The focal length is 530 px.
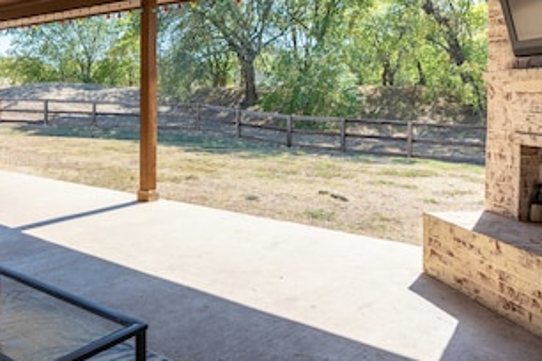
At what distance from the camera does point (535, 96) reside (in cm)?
384

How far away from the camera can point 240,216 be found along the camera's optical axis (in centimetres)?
566

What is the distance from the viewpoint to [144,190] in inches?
244

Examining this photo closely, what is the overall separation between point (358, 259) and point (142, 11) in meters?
3.66

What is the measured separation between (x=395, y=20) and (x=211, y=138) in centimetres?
672

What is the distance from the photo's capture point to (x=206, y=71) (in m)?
18.0

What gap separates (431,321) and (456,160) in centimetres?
776

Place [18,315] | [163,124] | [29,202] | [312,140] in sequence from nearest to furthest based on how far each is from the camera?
1. [18,315]
2. [29,202]
3. [312,140]
4. [163,124]

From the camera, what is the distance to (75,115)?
15.6 meters

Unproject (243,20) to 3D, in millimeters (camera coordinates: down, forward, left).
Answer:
(-5199, 16691, 907)

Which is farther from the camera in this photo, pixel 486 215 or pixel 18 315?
pixel 486 215

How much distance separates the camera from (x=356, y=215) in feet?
20.4

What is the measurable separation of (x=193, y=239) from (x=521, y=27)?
297 cm

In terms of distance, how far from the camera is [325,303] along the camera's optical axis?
361 centimetres

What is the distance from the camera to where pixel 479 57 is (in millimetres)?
15031

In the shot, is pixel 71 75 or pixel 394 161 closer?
pixel 394 161

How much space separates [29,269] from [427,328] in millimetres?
2688

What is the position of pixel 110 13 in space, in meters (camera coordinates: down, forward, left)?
(-2.27, 6.69, 2.17)

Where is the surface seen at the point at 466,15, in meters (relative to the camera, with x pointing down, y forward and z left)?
(-4.63, 15.36, -5.23)

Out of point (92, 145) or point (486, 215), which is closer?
point (486, 215)

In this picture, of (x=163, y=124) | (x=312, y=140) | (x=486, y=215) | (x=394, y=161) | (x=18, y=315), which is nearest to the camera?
(x=18, y=315)

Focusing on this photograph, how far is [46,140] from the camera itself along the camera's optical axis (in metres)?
12.6

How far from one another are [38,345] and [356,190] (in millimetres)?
5563
